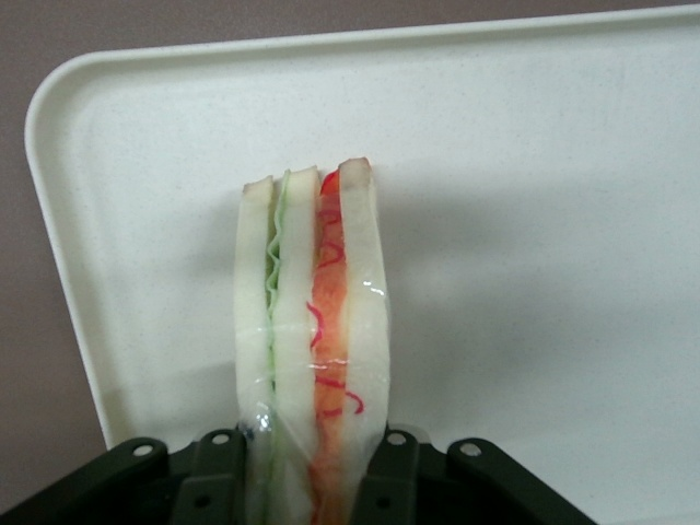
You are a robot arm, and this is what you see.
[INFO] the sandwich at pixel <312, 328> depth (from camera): 12 centimetres
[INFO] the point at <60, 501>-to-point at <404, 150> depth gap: 9 centimetres
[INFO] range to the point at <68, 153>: 16 centimetres
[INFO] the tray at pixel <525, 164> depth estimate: 18 centimetres
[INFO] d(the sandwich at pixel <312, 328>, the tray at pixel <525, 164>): 12 centimetres
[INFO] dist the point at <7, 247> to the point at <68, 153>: 5 centimetres
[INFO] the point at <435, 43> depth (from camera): 16 centimetres
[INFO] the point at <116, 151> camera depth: 17 centimetres
